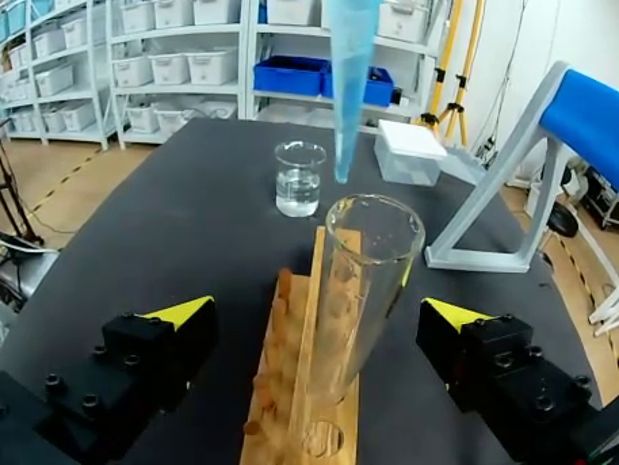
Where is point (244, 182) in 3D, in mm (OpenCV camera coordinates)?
(-102, -77, 433)

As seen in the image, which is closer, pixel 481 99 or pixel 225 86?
pixel 225 86

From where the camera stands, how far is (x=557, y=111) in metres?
0.16

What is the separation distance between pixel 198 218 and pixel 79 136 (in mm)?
2737

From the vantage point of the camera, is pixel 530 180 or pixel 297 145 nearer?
pixel 297 145

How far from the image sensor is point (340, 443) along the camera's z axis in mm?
121

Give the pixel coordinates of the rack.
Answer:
(286, 454)

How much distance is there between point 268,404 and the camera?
187 millimetres

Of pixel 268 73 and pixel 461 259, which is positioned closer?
pixel 461 259

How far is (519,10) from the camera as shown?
128.6cm

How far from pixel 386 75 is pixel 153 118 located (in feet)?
5.95

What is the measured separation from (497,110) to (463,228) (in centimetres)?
240.7

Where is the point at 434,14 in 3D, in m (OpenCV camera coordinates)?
(0.852, -1.468, 1.391)

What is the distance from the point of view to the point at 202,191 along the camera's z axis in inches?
16.05

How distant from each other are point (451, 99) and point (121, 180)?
2599mm

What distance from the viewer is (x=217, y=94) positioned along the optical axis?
192.3 cm

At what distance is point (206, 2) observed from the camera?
1.26m

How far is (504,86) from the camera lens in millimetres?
1748
